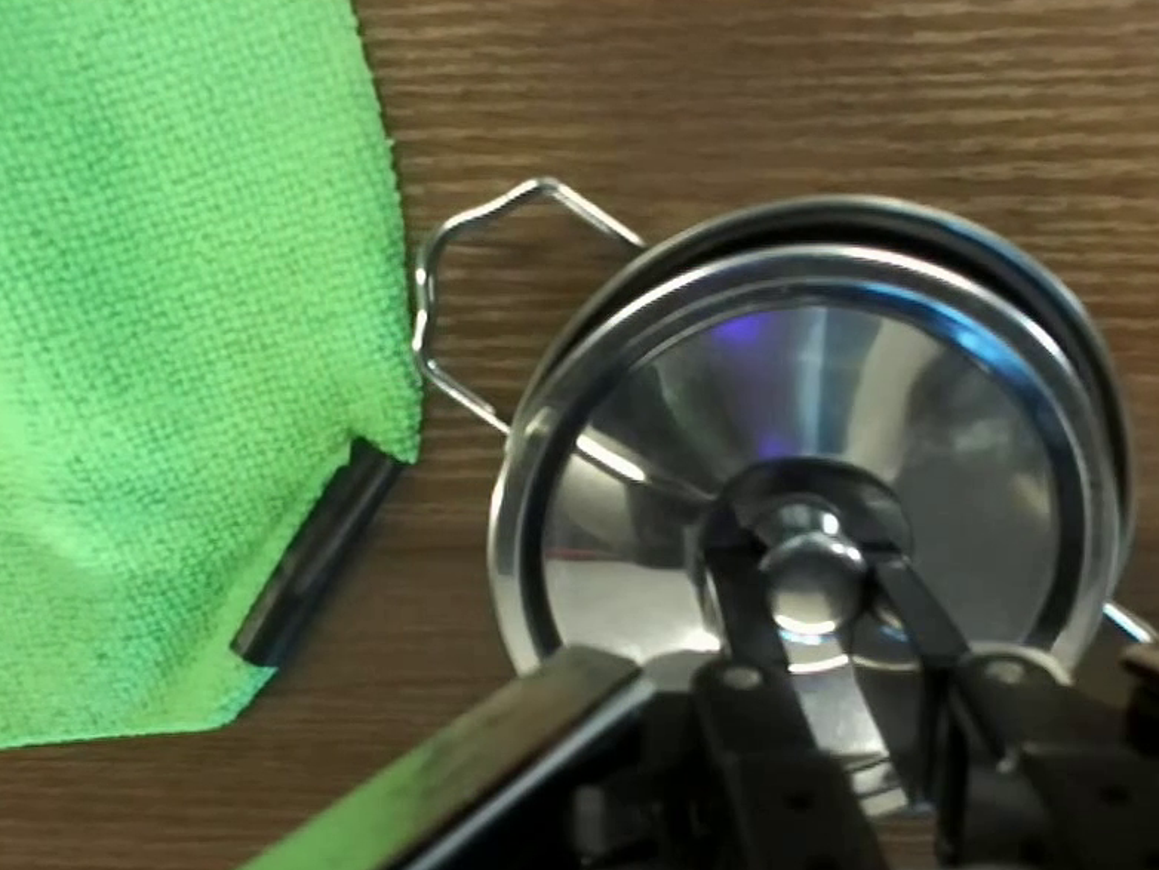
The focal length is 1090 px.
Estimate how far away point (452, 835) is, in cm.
9.8
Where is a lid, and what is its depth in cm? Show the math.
Position in the image: (814, 352)
Opposite edges: (508, 457), (1112, 452)
Size in pixels = √((1112 − 508)² + (457 − 452)²) = 604 px
Actual size ≈ 9.7 cm
Depth = focal length × actual size / size in pixels = 1090 × 9.7 / 604 = 17.5 cm
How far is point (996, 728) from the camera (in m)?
0.118
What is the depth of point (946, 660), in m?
0.135
